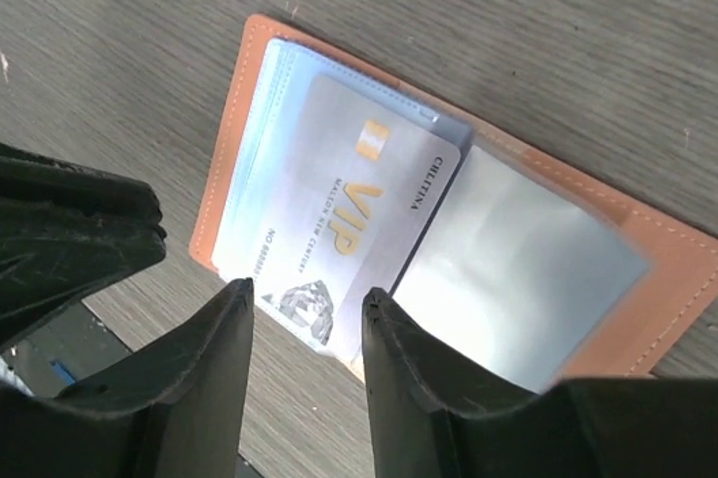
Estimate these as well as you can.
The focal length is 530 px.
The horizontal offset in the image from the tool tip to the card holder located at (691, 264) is 3.9 in right.
